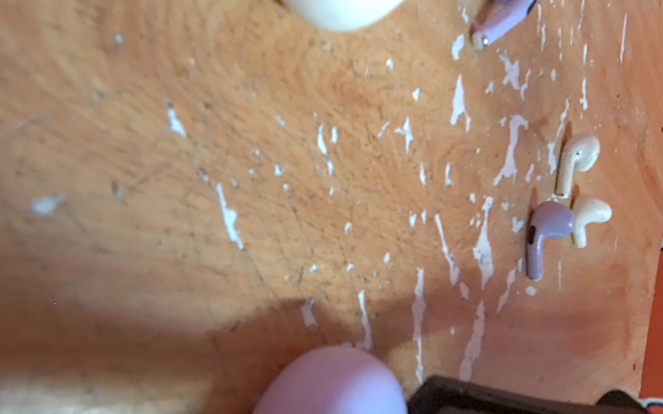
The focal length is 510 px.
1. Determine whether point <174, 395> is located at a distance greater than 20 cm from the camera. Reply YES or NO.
NO
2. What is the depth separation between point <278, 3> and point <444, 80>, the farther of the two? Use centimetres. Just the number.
5.4
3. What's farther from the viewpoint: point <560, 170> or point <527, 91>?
point <560, 170>
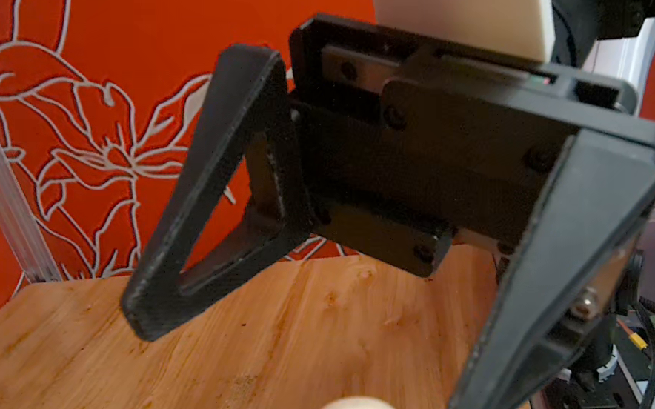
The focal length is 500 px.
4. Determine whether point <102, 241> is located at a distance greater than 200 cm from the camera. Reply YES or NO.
NO
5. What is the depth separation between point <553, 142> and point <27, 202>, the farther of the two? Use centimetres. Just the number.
72.3
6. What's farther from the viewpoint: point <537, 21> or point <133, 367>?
point <133, 367>
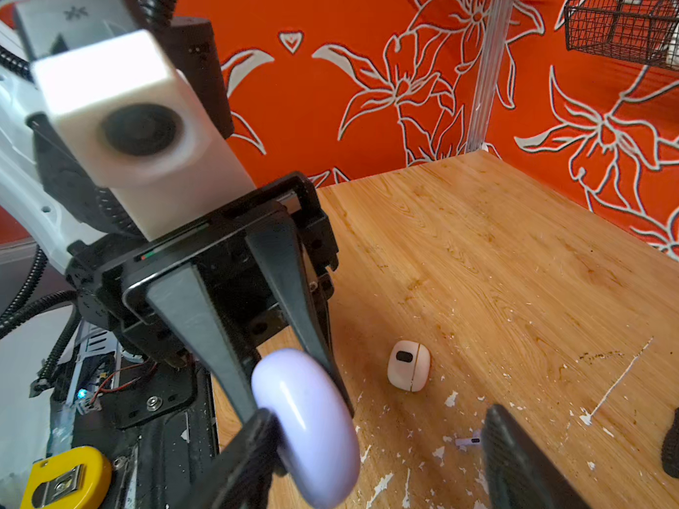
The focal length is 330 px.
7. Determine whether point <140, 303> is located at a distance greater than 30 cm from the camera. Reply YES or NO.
NO
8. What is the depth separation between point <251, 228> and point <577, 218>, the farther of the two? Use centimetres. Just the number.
44.1
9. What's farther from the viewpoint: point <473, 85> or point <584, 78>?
point <473, 85>
